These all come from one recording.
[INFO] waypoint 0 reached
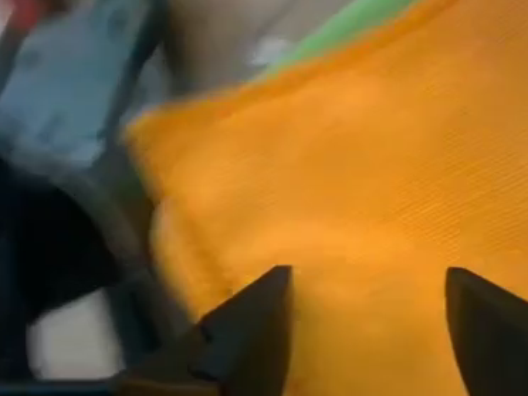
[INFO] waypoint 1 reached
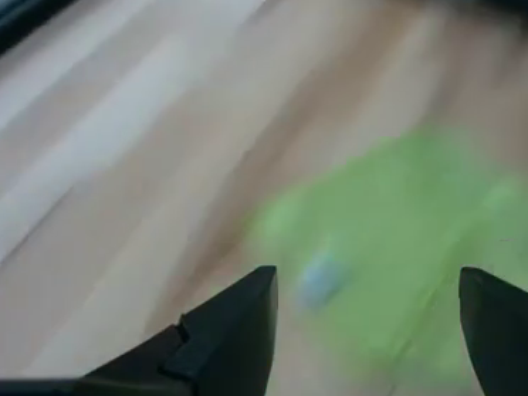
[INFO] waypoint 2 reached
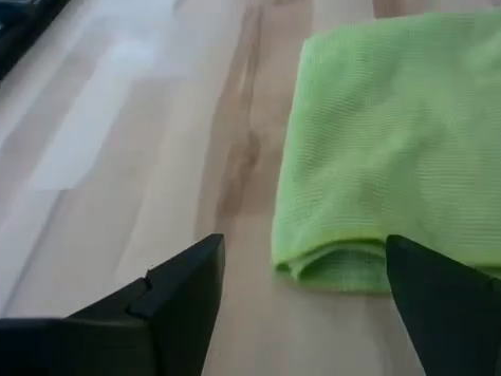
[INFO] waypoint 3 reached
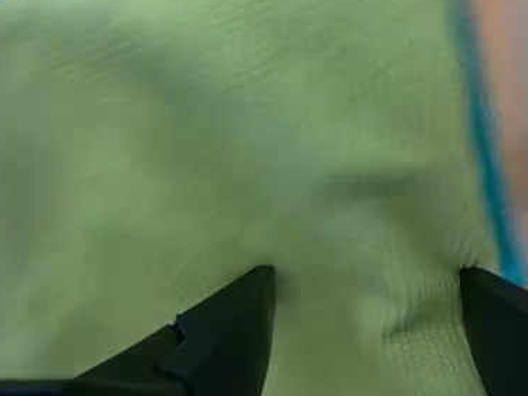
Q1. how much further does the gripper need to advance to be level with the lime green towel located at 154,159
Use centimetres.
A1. 1.8

